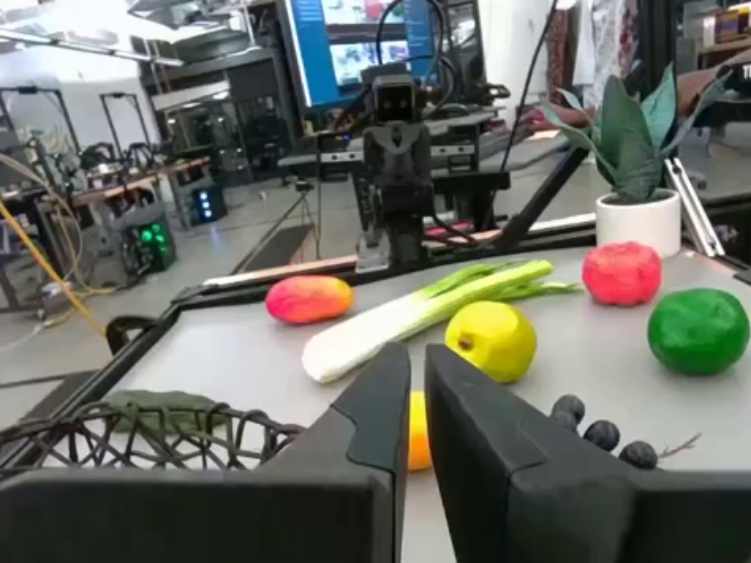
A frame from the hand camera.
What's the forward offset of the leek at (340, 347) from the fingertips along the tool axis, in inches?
13.9 inches
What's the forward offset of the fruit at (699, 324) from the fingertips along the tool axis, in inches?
9.7 inches
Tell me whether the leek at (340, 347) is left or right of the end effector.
Left
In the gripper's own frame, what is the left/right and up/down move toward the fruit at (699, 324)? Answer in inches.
9.3 inches to the right, 4.0 inches down
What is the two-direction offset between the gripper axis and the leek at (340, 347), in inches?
1.4 inches to the left, 6.8 inches down
